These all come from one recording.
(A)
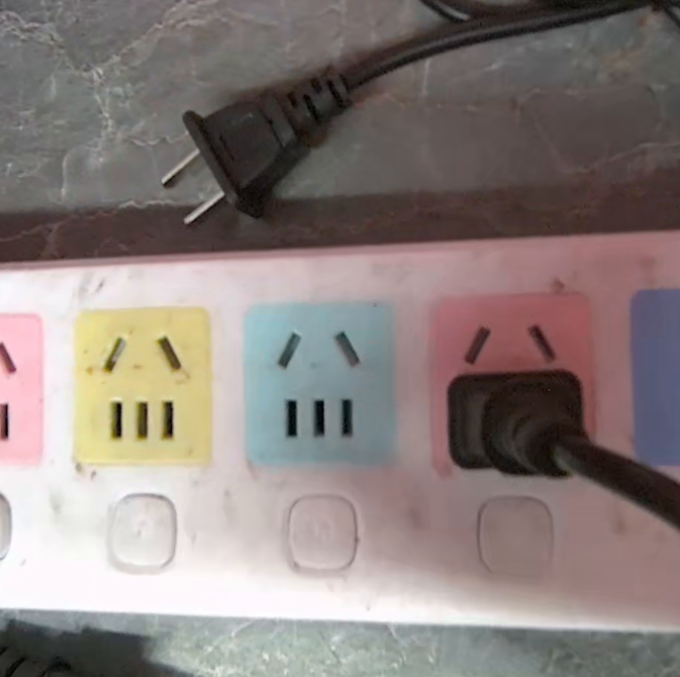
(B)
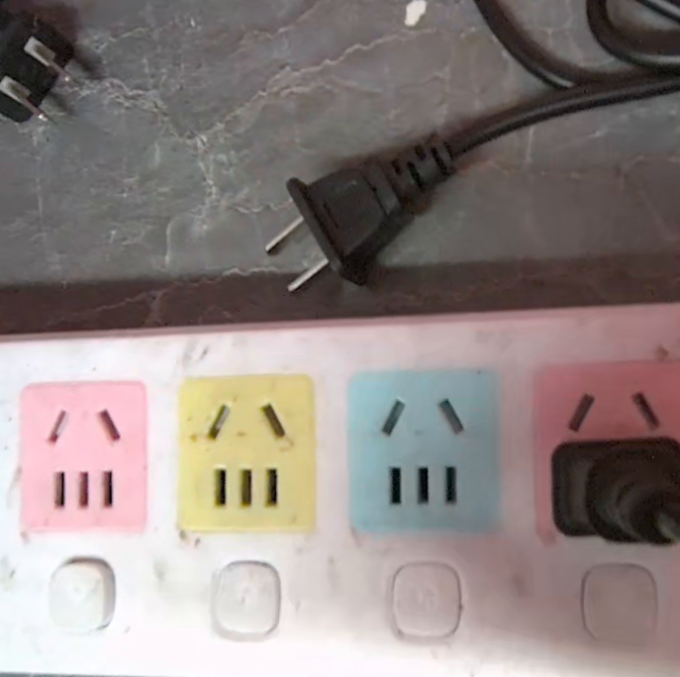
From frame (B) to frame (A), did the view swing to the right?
yes
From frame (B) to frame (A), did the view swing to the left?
no
